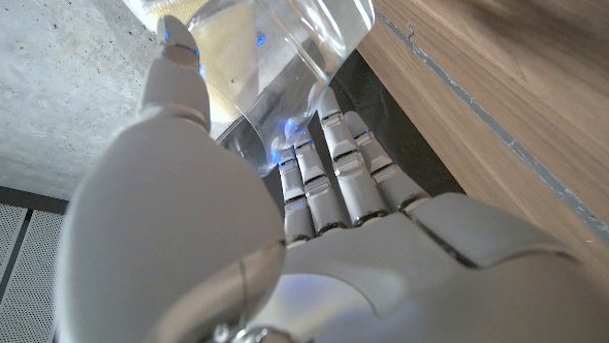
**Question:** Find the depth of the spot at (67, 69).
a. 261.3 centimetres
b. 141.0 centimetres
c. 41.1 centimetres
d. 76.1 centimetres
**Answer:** d.

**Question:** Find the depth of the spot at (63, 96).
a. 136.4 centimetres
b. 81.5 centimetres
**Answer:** b.

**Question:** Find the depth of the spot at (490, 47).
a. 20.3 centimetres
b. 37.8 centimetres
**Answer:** a.

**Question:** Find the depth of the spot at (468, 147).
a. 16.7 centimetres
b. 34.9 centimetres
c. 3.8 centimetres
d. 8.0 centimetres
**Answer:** b.

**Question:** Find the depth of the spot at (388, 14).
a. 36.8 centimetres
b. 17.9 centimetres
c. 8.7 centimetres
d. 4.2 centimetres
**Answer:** a.

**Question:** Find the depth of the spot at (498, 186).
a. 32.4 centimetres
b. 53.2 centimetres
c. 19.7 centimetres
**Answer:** a.

